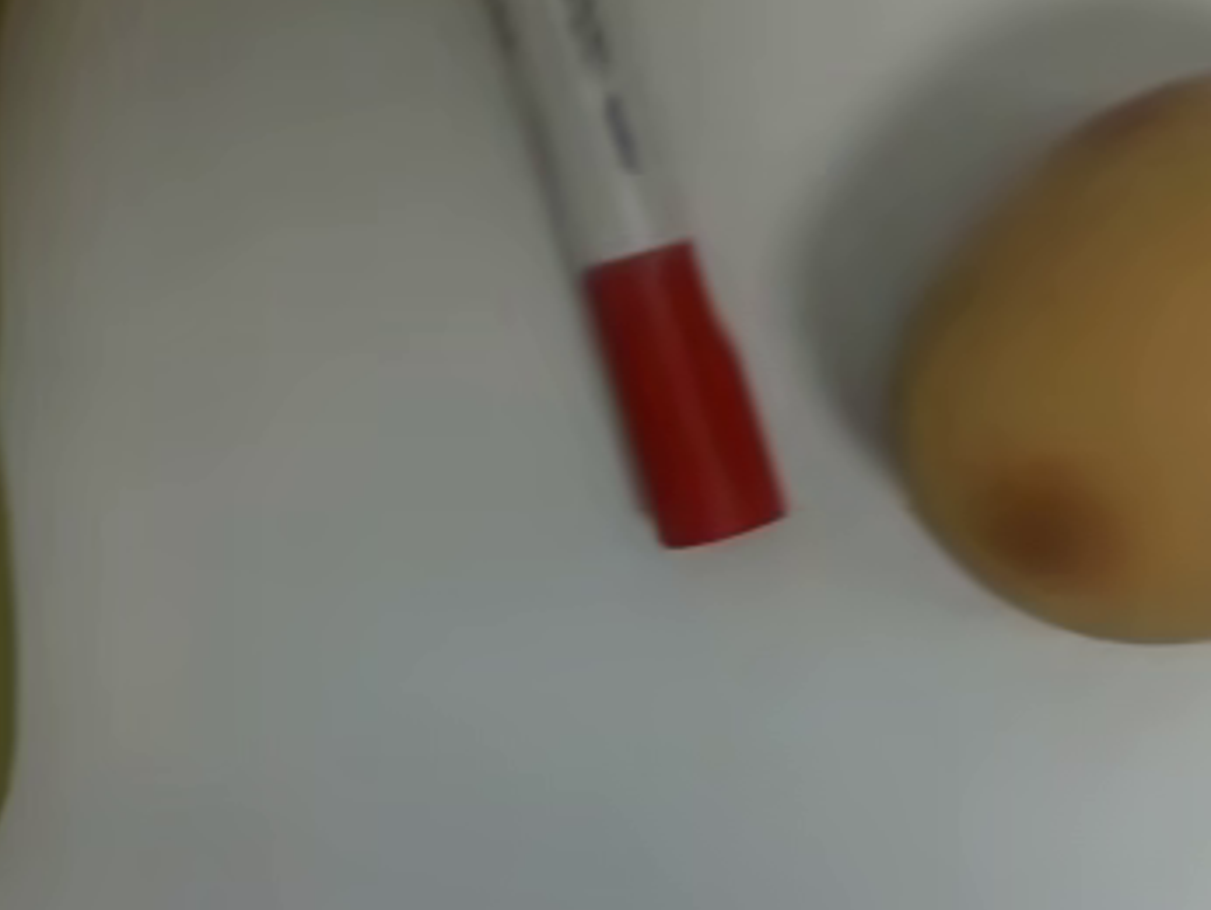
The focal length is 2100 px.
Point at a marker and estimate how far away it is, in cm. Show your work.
Location: (673, 365)
Endpoints: (558, 199), (664, 165)
Size in pixels = sqrt((664 - 558)^2 + (199 - 165)^2) = 111 px
Physical size ≈ 1.4 cm
Distance = focal length * physical size / size in pixels = 2100 * 1.4 / 111 = 26.5 cm
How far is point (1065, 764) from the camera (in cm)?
29.7
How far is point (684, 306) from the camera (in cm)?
26.7
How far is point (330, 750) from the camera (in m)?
0.290
